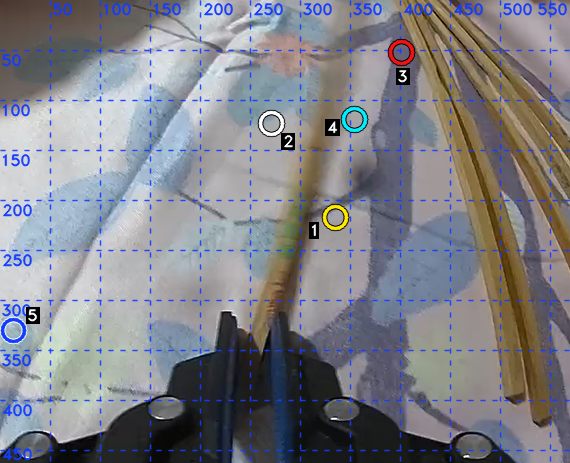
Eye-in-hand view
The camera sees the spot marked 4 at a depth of 0.16 m.
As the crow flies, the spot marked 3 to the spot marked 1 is 0.09 m.
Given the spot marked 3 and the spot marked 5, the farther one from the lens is the spot marked 3.
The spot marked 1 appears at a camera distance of 0.15 m.
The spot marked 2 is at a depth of 0.16 m.
